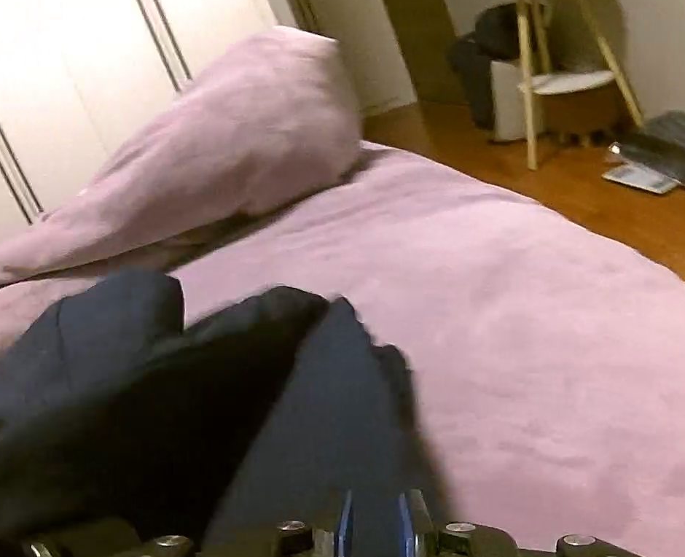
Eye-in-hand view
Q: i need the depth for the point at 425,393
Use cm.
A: approx. 31.3 cm
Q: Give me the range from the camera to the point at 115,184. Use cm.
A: approx. 73.8 cm
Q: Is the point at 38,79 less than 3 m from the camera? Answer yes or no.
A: yes
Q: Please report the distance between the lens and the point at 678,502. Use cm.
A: approx. 18.1 cm
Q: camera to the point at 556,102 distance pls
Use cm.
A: approx. 191.4 cm
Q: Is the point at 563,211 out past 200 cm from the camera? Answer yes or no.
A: no
